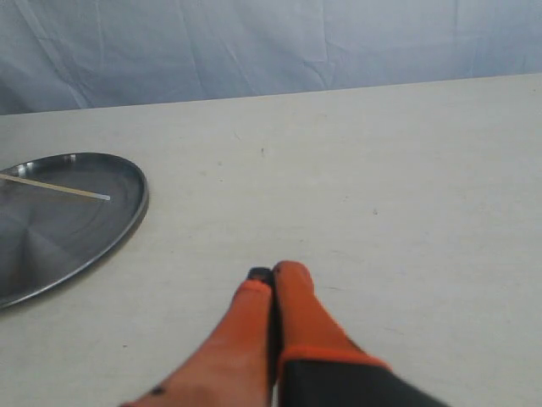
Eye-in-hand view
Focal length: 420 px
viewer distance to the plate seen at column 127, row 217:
436 mm
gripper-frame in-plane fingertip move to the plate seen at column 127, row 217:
left: 147 mm; down: 110 mm
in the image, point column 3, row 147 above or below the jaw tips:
above
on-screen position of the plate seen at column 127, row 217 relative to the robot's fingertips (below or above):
above
